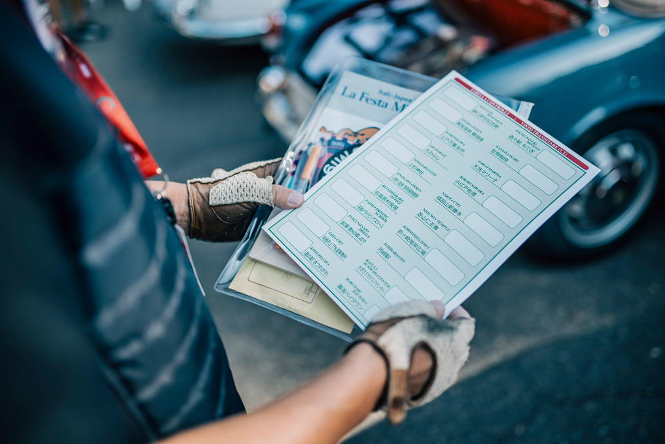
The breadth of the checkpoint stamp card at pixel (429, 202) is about 18 centimetres.
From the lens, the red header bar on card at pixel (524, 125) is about 59 centimetres away.
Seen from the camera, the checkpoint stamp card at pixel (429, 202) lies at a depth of 56 centimetres.
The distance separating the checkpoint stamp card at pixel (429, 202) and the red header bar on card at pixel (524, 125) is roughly 13 centimetres.
